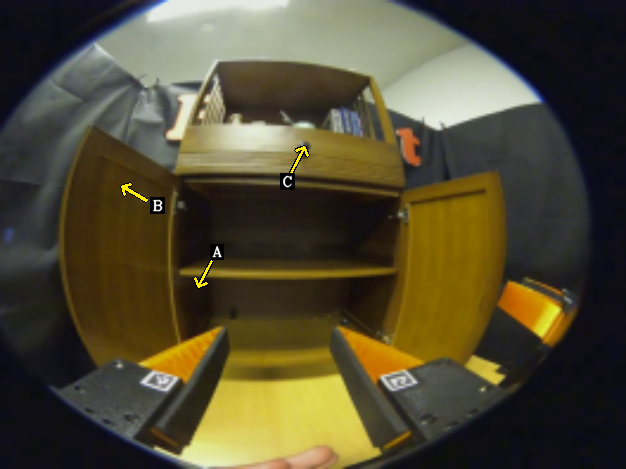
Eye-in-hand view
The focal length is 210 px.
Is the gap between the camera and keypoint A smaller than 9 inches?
No.

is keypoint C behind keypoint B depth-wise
Yes.

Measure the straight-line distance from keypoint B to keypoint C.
Around 13.3 inches.

